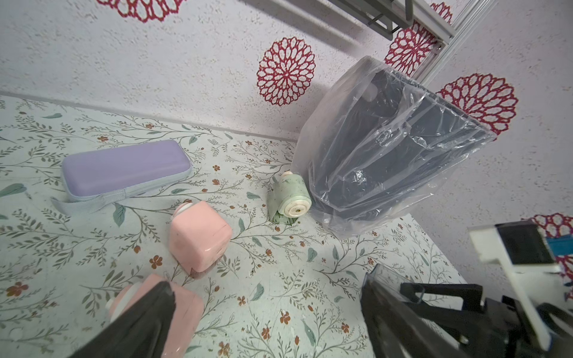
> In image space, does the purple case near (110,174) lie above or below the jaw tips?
The purple case near (110,174) appears above the jaw tips in the frame.
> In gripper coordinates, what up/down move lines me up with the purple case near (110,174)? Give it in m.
The up/down offset of the purple case near (110,174) from the tool axis, in the end effector's frame, is 0.037m down.
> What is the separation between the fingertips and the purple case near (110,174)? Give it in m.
The purple case sits 0.300m from the gripper's fingertips.
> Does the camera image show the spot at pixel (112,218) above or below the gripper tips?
The spot at pixel (112,218) appears above the gripper tips in the camera image.
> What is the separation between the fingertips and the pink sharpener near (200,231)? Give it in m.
The pink sharpener near (200,231) sits 0.170m from the gripper's fingertips.
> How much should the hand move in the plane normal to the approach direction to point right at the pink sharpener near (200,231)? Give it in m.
The sideways and vertical offset from the gripper's axis to the pink sharpener near (200,231) is 0.087m to the left and 0.076m down.
